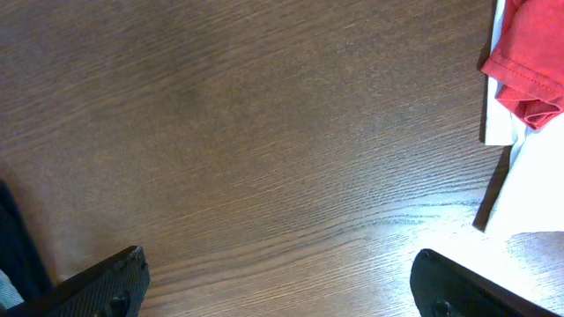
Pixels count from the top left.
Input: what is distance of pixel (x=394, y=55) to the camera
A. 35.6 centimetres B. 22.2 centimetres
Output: B
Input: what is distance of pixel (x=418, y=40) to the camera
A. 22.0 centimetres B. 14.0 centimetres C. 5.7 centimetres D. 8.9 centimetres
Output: A
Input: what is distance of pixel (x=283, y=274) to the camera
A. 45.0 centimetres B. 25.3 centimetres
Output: B
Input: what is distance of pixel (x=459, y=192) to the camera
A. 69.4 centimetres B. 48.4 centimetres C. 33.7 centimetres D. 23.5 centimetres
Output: D
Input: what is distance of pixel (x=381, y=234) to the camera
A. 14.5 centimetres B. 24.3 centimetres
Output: B
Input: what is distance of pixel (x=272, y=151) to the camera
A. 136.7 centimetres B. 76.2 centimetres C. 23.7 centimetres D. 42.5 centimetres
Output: C
